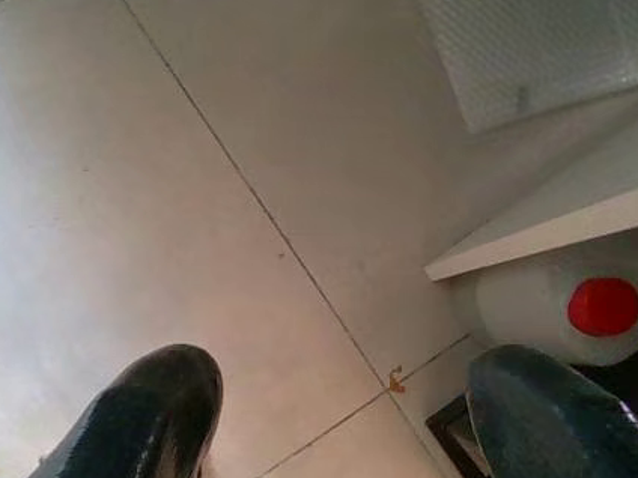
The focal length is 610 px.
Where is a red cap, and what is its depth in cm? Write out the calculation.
Pixel: (604, 305)
Endpoints: (604, 277), (604, 337)
Size in the image = 337 - 277 = 60 px
Actual size ≈ 4.8 cm
Distance from the camera = focal length × actual size / size in the image = 610 × 4.8 / 60 = 48.8 cm
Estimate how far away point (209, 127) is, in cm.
66.1
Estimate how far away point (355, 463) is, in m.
0.683
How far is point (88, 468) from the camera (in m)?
0.064
